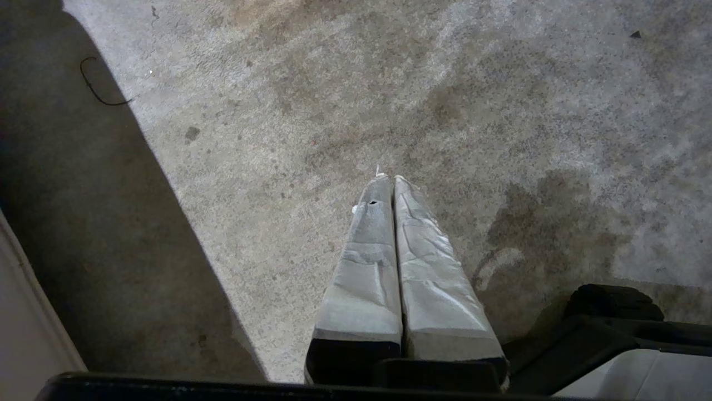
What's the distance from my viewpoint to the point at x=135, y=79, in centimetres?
Roughly 55.2 cm.
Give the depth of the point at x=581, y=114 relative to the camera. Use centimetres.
Roughly 52.9 cm.
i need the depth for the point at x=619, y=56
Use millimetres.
Roughly 521 mm.
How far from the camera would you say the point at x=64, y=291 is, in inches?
Roughly 22.8 in.
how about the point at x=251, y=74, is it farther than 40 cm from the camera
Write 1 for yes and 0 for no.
1
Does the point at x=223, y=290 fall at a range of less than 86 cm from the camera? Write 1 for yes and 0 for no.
1
